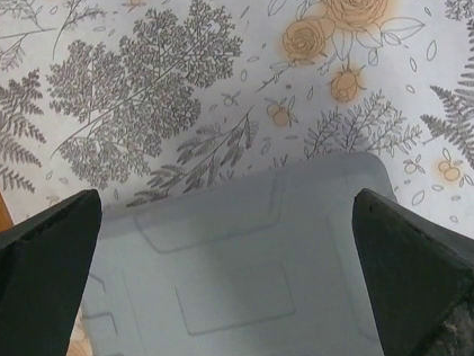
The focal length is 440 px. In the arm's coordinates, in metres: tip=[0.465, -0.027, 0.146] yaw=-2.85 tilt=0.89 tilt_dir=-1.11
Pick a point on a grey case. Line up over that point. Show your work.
Grey case: pixel (226, 287)
Where the gripper would land: (261, 179)
Error right in the image ≈ -0.018 m
Error up in the image ≈ -0.060 m
Image right, in the arm's axes = (cos(yaw), sin(yaw)) = (cos(-2.85), sin(-2.85)) = (-0.958, -0.287)
Image up, in the arm's axes = (-sin(yaw), cos(yaw)) = (0.287, -0.958)
Move = error right · image right + error up · image up = -0.018 · (-0.958, -0.287) + (-0.060) · (0.287, -0.958) = (0.000, 0.063) m
Goal = tip + move = (0.465, -0.027) + (0.000, 0.063) = (0.465, 0.036) m
Length of the move = √(0.000² + 0.063²) = 0.063 m
Lined up to begin with (within 0.02 m)? 0.063 ≥ 0.02, so no
